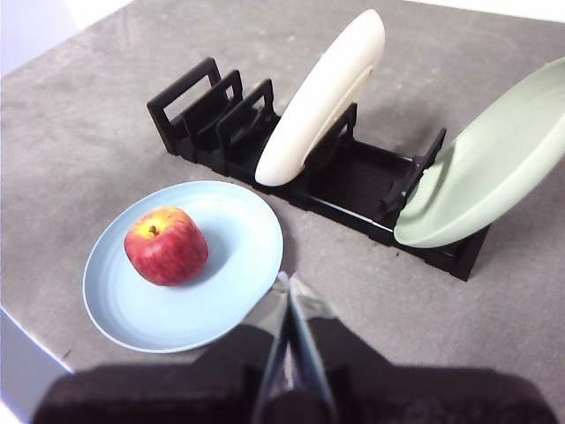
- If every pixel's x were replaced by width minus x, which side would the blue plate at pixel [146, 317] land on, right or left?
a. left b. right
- b
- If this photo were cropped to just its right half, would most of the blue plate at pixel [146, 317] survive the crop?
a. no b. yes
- a
